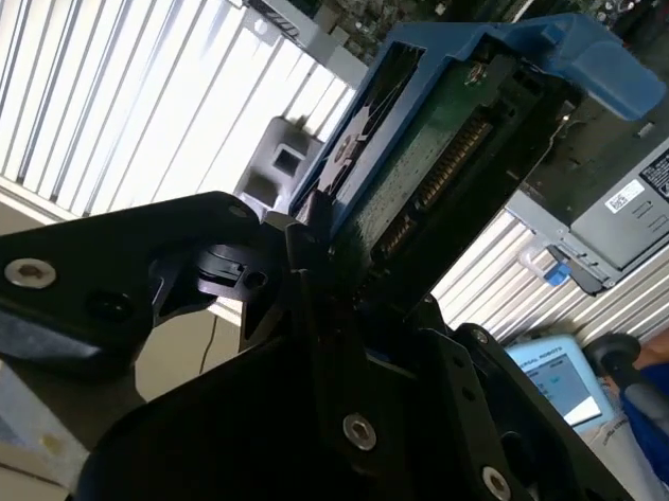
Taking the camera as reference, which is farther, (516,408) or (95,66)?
(95,66)

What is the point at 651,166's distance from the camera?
0.301 m

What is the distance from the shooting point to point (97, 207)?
509mm

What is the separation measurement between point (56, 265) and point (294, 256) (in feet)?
0.172

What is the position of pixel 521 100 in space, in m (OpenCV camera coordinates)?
(0.040, -0.032, 0.089)

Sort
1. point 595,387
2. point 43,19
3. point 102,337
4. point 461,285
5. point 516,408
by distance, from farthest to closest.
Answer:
point 595,387 → point 461,285 → point 43,19 → point 516,408 → point 102,337

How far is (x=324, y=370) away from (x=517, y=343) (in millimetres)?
577

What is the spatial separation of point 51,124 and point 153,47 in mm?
152

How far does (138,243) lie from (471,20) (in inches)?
15.71

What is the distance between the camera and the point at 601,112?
1.190 feet

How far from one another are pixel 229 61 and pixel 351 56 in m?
0.207

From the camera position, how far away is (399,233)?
106 millimetres

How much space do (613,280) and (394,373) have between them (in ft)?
1.081

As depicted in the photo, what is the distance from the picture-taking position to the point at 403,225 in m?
0.105

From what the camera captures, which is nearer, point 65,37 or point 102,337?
point 102,337

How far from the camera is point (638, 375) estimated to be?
1.858 ft

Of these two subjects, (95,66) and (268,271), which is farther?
(95,66)

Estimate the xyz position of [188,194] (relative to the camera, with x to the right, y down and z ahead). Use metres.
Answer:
(-0.173, -0.066, 0.494)

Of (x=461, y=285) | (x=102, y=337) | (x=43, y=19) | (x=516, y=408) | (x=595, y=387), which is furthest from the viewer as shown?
(x=595, y=387)

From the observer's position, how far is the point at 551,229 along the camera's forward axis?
0.322 metres

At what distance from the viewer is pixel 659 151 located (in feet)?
0.971

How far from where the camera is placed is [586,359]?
60.8 cm

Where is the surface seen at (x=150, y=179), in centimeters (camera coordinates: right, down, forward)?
(-21.5, -8.3, 48.6)
